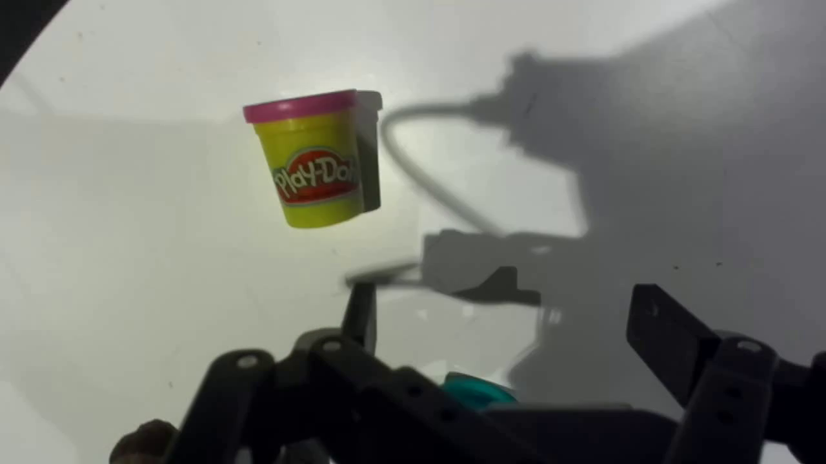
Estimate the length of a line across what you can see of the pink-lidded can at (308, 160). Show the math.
True size ≈ 5.4 cm
Endpoints: (299, 98), (319, 226)
Size in pixels = √((319 − 299)² + (226 − 98)²) = 130 px
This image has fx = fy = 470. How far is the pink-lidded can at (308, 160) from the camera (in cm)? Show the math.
Distance = focal length × true size ÷ size in pixels = 470 × 5.4 ÷ 130 = 19.5 cm
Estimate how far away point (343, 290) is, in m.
0.255
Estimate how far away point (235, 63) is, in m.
0.235
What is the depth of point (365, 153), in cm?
23.8
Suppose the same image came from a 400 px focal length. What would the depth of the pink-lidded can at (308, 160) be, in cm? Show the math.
Distance = focal length × true size ÷ size in pixels = 400 × 5.4 ÷ 130 = 16.6 cm
